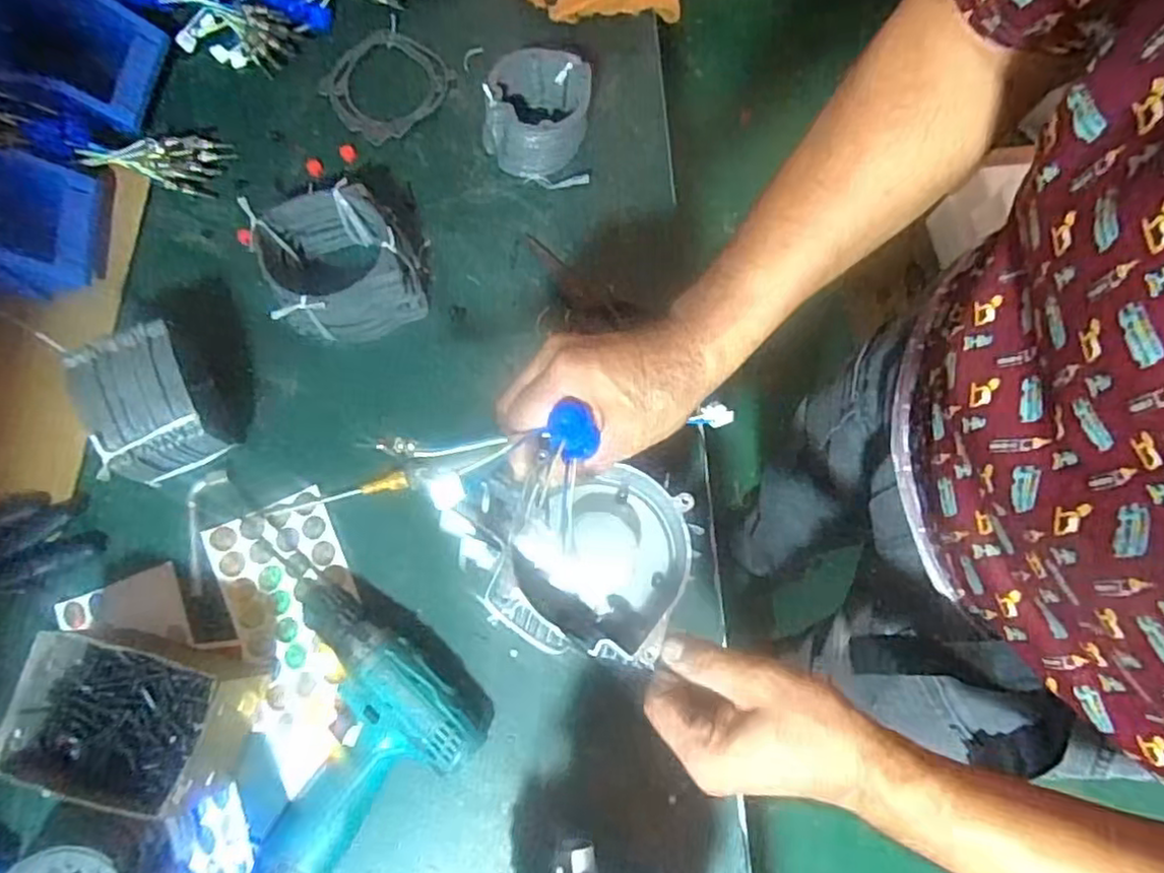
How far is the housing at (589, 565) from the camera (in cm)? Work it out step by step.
Opposite edges: (457, 508), (692, 506)
True span ≈ 14.8 cm
Span in pixels = √((692 - 457)² + (508 - 506)²) = 235 px
Focal length ≈ 680 px
Depth = focal length × true span / span in pixels = 680 × 14.8 / 235 = 42.8 cm
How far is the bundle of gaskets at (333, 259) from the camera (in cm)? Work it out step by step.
Opposite edges: (249, 247), (426, 247)
True span ≈ 16.6 cm
Span in pixels = 426 - 249 = 177 px
Depth = focal length × true span / span in pixels = 680 × 16.6 / 177 = 63.8 cm
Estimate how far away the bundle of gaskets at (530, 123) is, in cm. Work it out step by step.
Opposite edges: (538, 47), (538, 182)
True span ≈ 13.9 cm
Span in pixels = 182 - 47 = 135 px
Depth = focal length × true span / span in pixels = 680 × 13.9 / 135 = 70.0 cm
